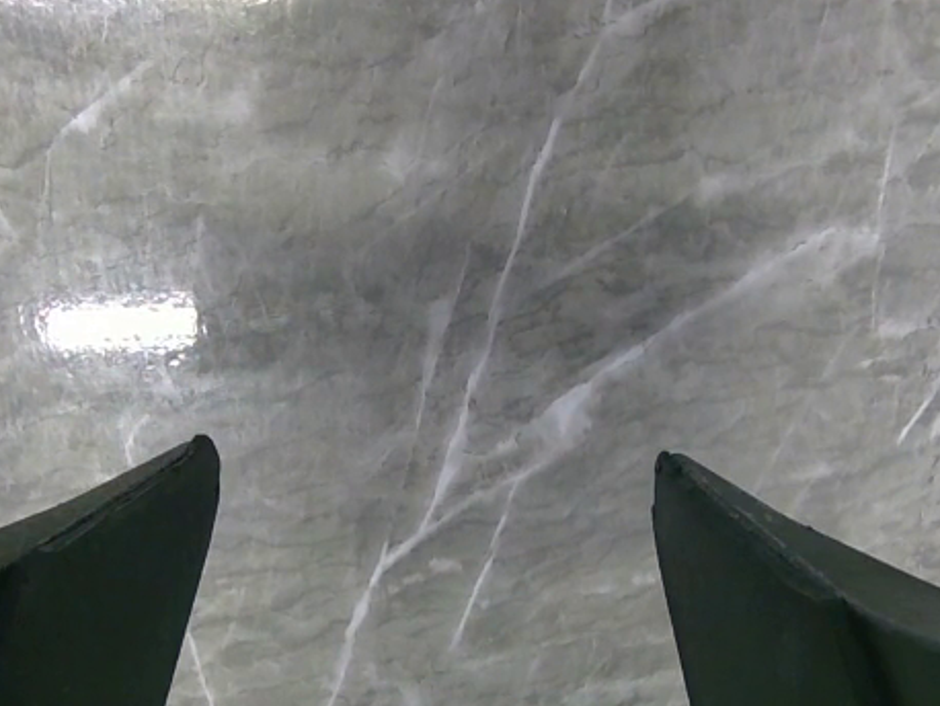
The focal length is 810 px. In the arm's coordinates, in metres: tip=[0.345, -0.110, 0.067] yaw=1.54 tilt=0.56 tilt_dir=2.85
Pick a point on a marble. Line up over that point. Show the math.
Marble: pixel (456, 191)
Going straight down, the gripper lands at: (408, 365)
Offset right in the picture ≈ 0.012 m
Offset up in the picture ≈ 0.042 m
Picture right, in the arm's axes = (cos(yaw), sin(yaw)) = (cos(1.54), sin(1.54)) = (0.031, 1.000)
Picture up, in the arm's axes = (-sin(yaw), cos(yaw)) = (-1.000, 0.031)
Move = offset right × picture right + offset up × picture up = 0.012 × (0.031, 1.000) + 0.042 × (-1.000, 0.031) = (-0.042, 0.013) m
Goal = tip + move = (0.345, -0.110) + (-0.042, 0.013) = (0.303, -0.097) m
Distance to move = √((-0.042)² + 0.013²) = 0.044 m
Lined up to begin with (within 0.02 m)? 0.044 ≥ 0.02, so no
